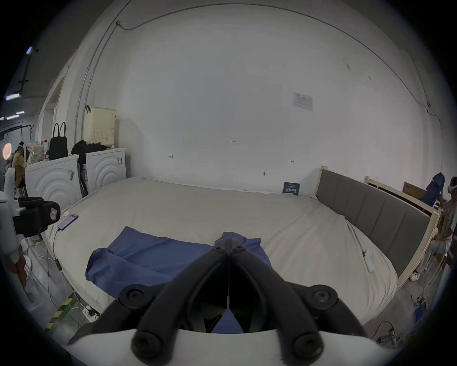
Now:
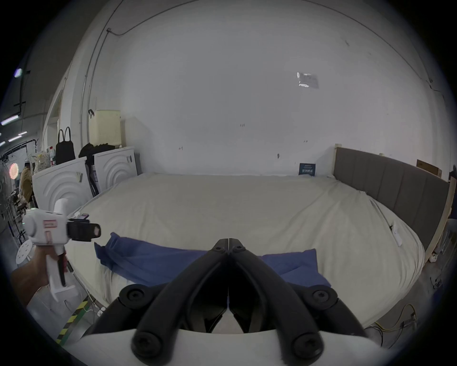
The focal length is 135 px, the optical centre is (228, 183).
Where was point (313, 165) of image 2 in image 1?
[298, 185]
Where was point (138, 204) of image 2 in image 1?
[126, 211]
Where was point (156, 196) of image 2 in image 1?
[143, 205]
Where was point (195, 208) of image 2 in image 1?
[179, 222]
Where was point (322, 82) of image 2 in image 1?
[317, 104]
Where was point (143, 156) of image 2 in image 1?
[133, 159]
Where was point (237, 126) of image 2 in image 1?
[227, 141]
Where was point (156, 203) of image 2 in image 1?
[143, 212]
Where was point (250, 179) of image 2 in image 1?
[234, 195]
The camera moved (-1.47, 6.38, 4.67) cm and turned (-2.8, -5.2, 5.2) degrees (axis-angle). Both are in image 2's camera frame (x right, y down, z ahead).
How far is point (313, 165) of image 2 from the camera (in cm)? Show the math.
Same point in image 1: (298, 185)
Lens distortion: too large to triangulate
Estimated depth ≈ 116.1 cm
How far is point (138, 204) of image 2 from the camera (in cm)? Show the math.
Same point in image 1: (126, 211)
Lens distortion: too large to triangulate
Estimated depth ≈ 64.2 cm
